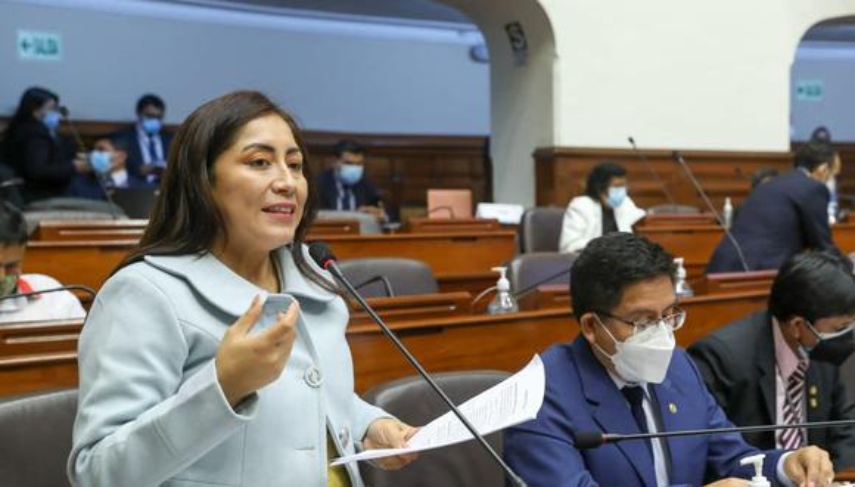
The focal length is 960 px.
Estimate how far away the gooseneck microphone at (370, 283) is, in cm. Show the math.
Edges: (354, 287), (395, 295)
True size across the line of sight ~ 12.6 cm
Size in the image = sqrt((395 - 354)**2 + (295 - 287)**2) = 42 px
Distance from the camera = focal length * true size / size in the image = 960 * 12.6 / 42 = 288.0 cm
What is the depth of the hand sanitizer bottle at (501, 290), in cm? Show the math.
Edges: (499, 266), (503, 313)
True size across the line of sight ~ 14.3 cm
Size in the image = sqrt((503 - 499)**2 + (313 - 266)**2) = 47 px
Distance from the camera = focal length * true size / size in the image = 960 * 14.3 / 47 = 292.1 cm
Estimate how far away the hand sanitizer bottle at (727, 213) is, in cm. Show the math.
Edges: (730, 197), (725, 227)
True size across the line of sight ~ 18.4 cm
Size in the image = sqrt((730 - 725)**2 + (227 - 197)**2) = 30 px
Distance from the camera = focal length * true size / size in the image = 960 * 18.4 / 30 = 588.8 cm
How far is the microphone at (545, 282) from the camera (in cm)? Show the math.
Edges: (514, 297), (570, 268)
True size across the line of sight ~ 20.8 cm
Size in the image = sqrt((570 - 514)**2 + (297 - 268)**2) = 63 px
Distance from the camera = focal length * true size / size in the image = 960 * 20.8 / 63 = 317.0 cm
